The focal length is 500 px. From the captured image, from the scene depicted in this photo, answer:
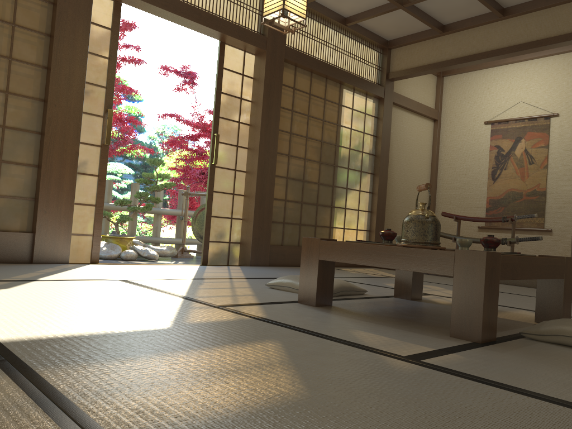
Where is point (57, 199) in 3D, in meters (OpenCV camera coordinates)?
(-1.73, -0.11, 3.75)

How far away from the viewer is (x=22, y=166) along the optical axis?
12.0 ft

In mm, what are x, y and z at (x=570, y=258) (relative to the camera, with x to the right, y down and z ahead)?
(1455, 224, 2533)

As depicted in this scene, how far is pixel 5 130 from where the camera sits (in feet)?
11.7

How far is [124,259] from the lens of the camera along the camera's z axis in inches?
231

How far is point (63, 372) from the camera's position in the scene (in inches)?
45.6

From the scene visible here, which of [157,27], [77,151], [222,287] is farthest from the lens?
[157,27]

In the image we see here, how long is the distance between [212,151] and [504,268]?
3436mm

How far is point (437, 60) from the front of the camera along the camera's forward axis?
6.05m

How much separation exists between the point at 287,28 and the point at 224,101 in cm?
166

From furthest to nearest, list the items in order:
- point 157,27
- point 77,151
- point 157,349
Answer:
1. point 157,27
2. point 77,151
3. point 157,349

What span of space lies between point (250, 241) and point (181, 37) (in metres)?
7.85

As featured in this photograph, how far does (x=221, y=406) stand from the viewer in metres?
1.02

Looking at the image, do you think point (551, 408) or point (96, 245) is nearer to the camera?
point (551, 408)

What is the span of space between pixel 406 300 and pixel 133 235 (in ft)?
16.3

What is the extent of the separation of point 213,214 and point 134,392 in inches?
155

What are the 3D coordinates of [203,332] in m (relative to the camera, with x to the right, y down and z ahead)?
(-0.29, 0.41, 1.72)

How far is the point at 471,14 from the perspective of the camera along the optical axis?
5613 mm

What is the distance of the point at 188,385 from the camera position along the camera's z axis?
113 cm

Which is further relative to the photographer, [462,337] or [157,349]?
[462,337]

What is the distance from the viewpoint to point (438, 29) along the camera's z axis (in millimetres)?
5858

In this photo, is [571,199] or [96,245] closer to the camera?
[96,245]

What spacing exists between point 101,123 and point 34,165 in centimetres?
68
